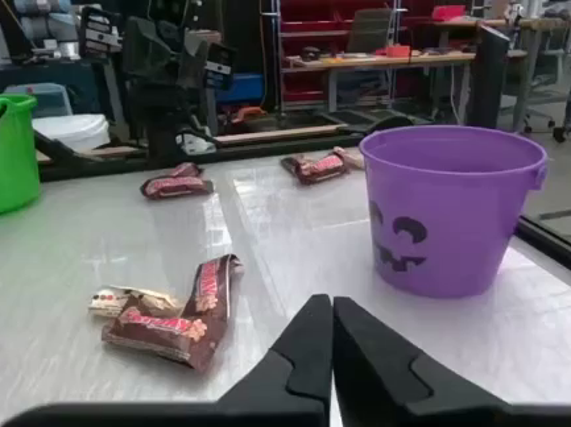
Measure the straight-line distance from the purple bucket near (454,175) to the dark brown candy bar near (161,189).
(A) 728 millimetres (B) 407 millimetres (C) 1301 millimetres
(B)

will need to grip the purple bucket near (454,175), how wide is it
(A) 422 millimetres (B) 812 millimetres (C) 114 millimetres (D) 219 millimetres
(C)

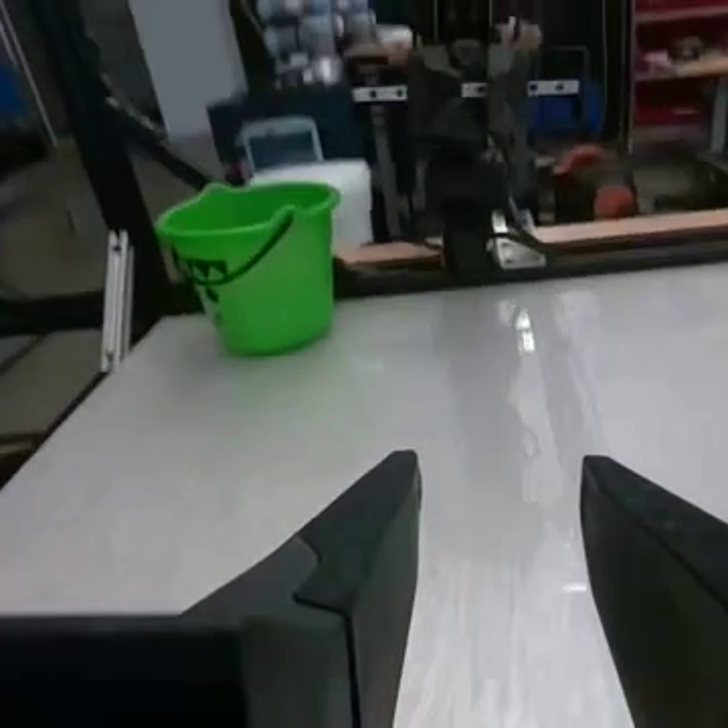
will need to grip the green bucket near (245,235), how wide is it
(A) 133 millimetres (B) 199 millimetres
(A)

